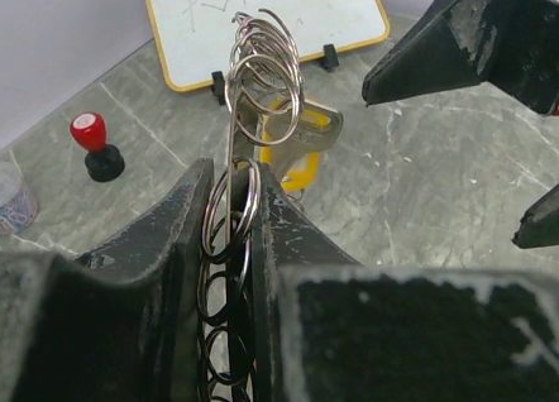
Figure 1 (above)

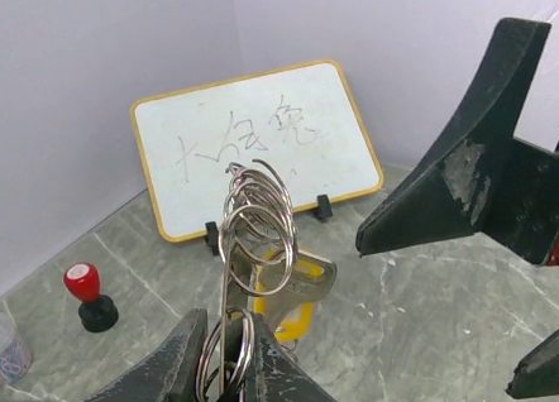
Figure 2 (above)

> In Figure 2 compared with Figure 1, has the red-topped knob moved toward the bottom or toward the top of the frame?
toward the bottom
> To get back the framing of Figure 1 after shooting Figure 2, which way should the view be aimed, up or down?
down
